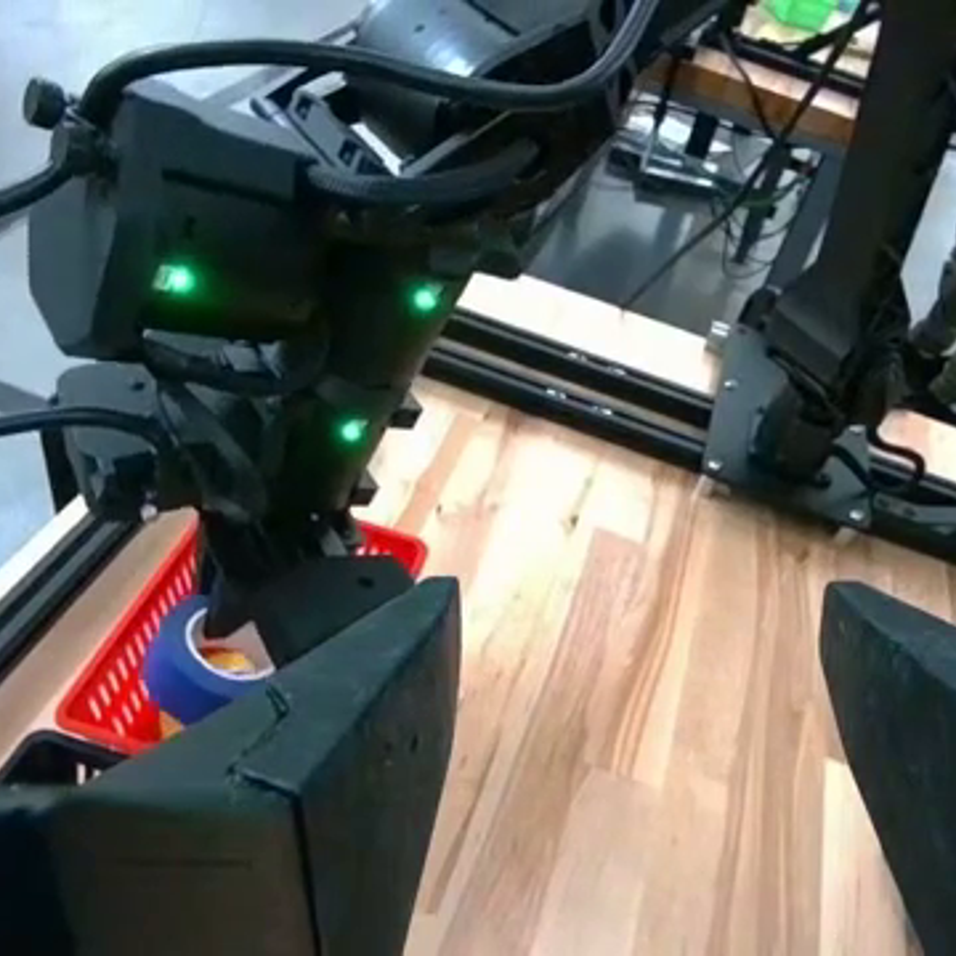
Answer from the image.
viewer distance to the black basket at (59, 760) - 34.4 cm
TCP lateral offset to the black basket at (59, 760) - left by 21.6 cm
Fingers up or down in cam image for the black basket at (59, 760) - down
